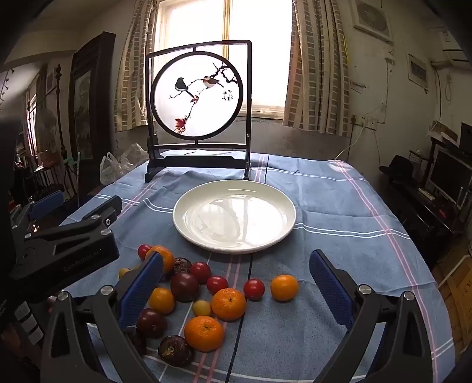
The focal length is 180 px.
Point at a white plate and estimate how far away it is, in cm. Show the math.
Position in the image: (228, 216)
Edge pixels: (172, 216), (295, 216)
Span in pixels = 295 - 172 = 123 px
Real span ≈ 24.4 cm
Distance = focal length * real span / span in pixels = 180 * 24.4 / 123 = 35.7 cm
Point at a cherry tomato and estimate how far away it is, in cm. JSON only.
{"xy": [254, 289], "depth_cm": 22.0}
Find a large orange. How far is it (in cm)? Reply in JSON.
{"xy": [284, 286], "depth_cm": 21.4}
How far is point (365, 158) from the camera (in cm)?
105.3
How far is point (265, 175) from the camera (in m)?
0.604
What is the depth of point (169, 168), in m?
0.650
